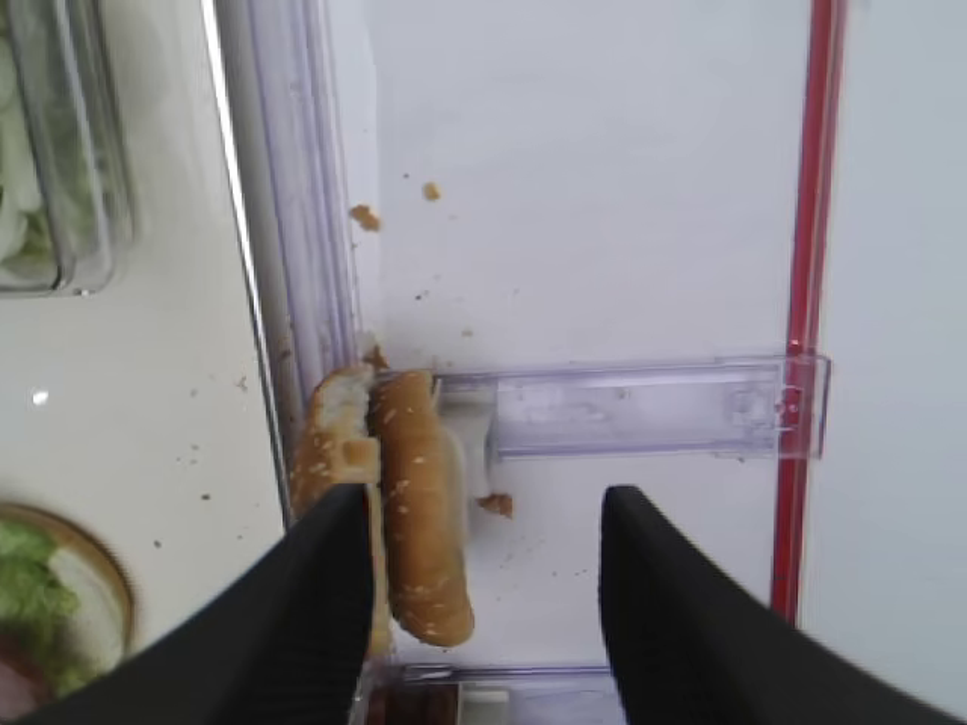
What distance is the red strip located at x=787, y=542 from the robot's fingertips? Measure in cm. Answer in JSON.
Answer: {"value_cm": 20.6}
